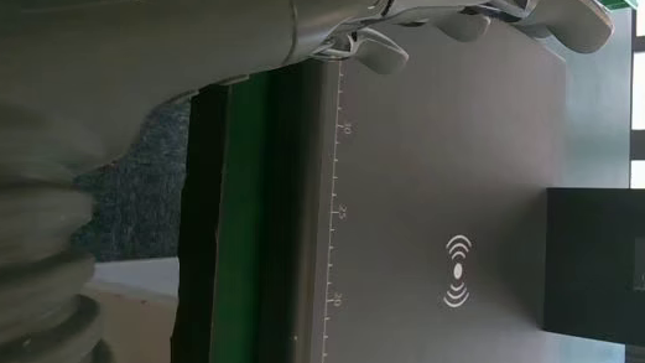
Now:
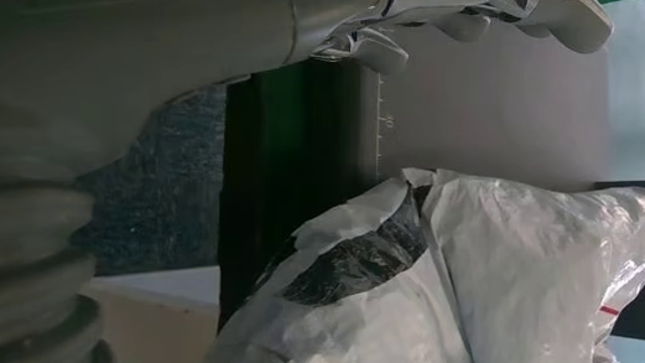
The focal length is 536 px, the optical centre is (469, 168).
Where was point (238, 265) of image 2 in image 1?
[199, 259]
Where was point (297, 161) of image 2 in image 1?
[258, 163]
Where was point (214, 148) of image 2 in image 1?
[177, 138]
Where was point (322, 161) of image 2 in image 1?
[281, 164]
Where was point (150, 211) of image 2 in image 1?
[108, 200]
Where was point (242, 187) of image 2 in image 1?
[203, 186]
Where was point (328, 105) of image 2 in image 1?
[289, 112]
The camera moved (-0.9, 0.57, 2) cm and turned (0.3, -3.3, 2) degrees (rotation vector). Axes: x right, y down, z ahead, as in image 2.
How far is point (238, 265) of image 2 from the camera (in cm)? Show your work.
Match in image 1: (199, 259)
Lens distortion: small
Without the rotation = (199, 259) rotated by (-0.3, 3.3, -2) degrees = (240, 268)
Parallax in y = 268 − 265 = 3 px, too small to triangulate
Depth by eye ≈ 24.0 cm
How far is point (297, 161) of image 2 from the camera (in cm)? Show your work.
Match in image 1: (258, 163)
Lens distortion: small
Without the rotation = (258, 163) rotated by (-0.3, 3.3, -2) degrees = (293, 173)
Parallax in y = 173 − 161 = 12 px
Pixels from centre = 173 − 168 = 5 px
Depth = (focal length × move down − pixels from centre × move ahead) ÷ parallax = (536 × 0.57 − 5 × 2) ÷ 12 = (305.52 − 10) ÷ 12 = 295.52 ÷ 12 = 24.6 cm
